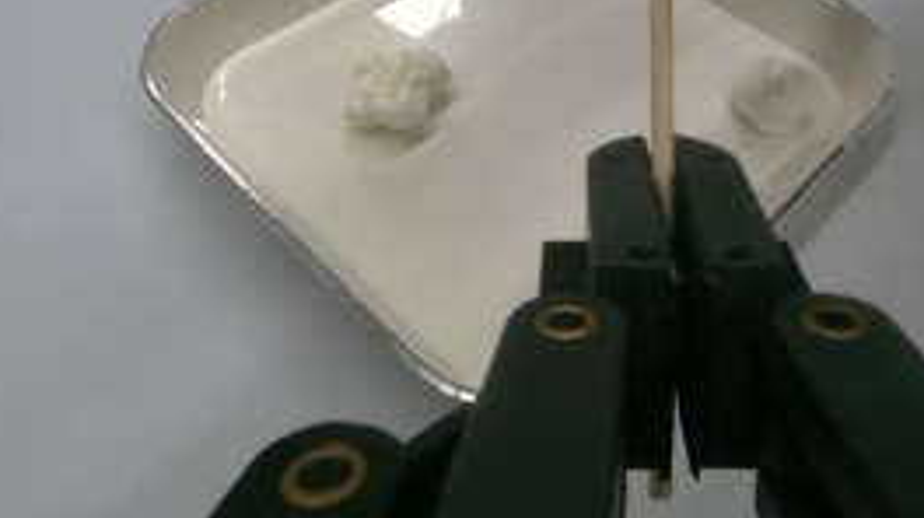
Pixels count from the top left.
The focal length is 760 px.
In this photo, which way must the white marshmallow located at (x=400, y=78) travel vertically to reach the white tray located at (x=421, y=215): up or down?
down
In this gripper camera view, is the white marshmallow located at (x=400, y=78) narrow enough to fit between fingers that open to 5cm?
yep
